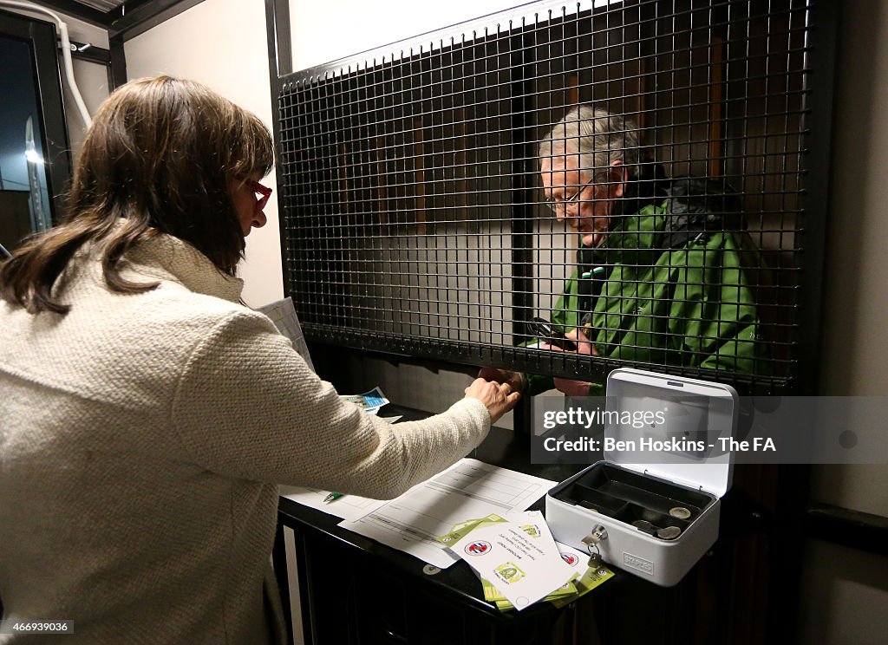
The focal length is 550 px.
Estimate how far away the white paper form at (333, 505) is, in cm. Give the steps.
Endpoints: (280, 491), (381, 506)
True size ≈ 21.2 cm
Size in pixels = √((381 - 280)² + (506 - 491)²) = 102 px
Depth = focal length · true size / size in pixels = 550 · 21.2 / 102 = 114.3 cm
